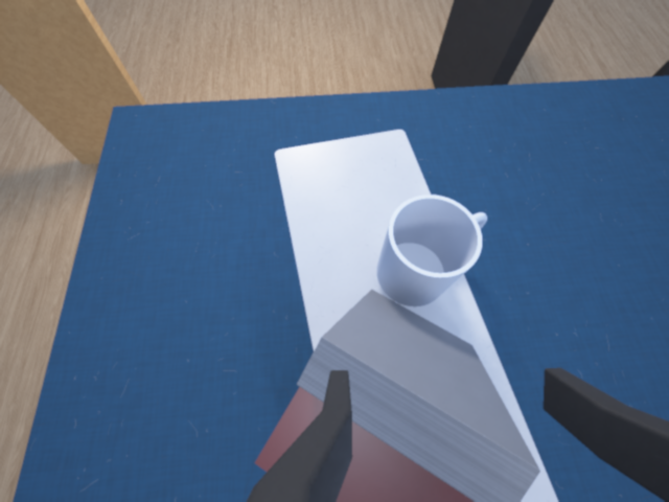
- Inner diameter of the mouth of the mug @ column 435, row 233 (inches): 3 in
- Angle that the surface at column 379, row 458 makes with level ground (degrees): 0°
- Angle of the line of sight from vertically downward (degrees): 25°
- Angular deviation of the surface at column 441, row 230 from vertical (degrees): 1°
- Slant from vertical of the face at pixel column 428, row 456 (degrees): 61°
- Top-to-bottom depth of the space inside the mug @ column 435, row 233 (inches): 4 in
